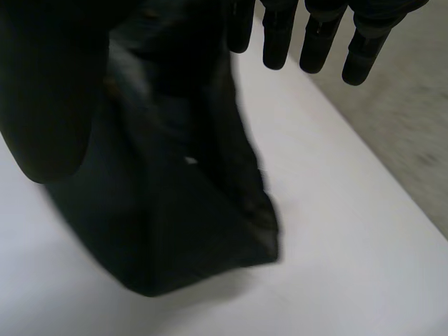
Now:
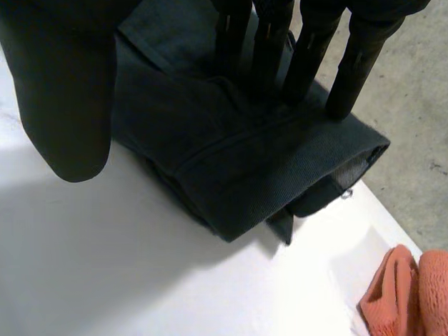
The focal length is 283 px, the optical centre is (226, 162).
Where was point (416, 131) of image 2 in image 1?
out of view
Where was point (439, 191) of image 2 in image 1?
out of view
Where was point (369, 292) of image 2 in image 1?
out of view
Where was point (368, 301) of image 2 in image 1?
out of view
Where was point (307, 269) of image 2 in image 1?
out of view
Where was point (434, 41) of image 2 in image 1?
out of view
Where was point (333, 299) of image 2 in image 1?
out of view
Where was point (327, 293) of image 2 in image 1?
out of view
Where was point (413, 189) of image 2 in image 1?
out of view
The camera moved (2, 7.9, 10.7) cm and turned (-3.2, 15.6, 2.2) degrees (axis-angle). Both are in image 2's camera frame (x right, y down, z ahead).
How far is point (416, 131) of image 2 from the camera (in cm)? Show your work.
Same point in image 1: out of view, so can't triangulate
Depth by eye ≈ 47.7 cm
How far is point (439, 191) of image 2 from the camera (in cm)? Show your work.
Same point in image 1: out of view, so can't triangulate
Depth by eye ≈ 47.3 cm
